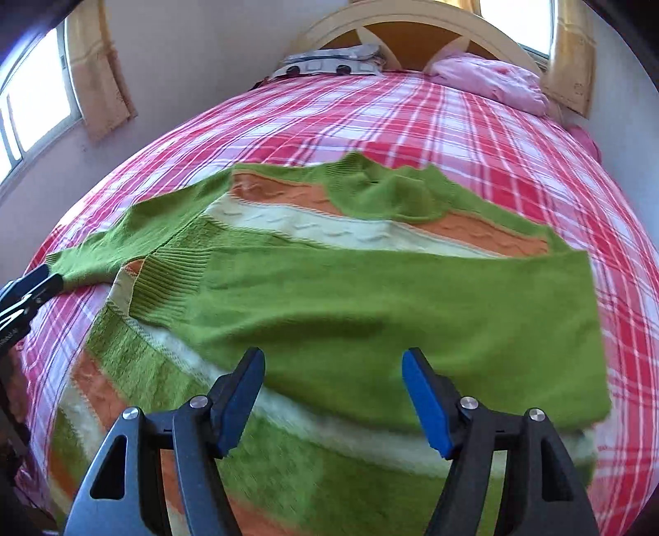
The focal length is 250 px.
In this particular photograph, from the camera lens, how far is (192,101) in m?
1.22

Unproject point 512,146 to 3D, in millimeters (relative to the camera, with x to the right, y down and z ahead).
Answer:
(341, -261, 335)

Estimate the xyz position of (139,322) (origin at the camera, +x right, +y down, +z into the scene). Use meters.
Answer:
(-0.159, 0.031, 0.164)

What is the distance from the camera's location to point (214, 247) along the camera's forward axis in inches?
7.68

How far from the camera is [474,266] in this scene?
0.547ft

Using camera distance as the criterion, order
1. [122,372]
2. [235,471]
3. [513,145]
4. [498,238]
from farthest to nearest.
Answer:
[513,145] > [498,238] > [122,372] > [235,471]

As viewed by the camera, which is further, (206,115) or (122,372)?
(206,115)

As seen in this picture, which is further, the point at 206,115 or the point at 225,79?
the point at 225,79

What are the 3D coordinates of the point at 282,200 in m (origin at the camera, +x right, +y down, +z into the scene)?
(-0.049, -0.083, 0.240)

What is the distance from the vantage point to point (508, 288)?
0.15 meters

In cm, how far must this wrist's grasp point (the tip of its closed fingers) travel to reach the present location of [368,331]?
2.2

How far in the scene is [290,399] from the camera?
0.12m

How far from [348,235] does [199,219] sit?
150mm

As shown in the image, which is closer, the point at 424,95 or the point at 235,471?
the point at 235,471

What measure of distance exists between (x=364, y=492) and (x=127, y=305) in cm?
22.9

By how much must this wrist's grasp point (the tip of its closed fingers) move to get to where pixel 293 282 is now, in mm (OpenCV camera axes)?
(-27, -38, 42)

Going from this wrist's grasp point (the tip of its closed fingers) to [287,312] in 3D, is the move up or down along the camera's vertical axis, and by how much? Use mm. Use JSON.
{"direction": "up", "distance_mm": 21}

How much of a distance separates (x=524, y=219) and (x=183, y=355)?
1.040 ft

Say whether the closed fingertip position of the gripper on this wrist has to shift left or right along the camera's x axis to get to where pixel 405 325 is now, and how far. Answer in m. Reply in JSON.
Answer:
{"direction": "right", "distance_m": 0.039}

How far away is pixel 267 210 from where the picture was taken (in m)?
0.23

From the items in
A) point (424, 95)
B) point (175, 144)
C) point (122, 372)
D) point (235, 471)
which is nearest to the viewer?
point (235, 471)

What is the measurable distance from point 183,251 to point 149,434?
0.582 feet

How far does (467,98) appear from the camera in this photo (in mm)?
597

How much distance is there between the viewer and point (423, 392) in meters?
0.08

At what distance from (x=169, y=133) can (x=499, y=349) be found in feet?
3.05

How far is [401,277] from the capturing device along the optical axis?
0.521ft

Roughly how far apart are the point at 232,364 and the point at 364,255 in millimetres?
111
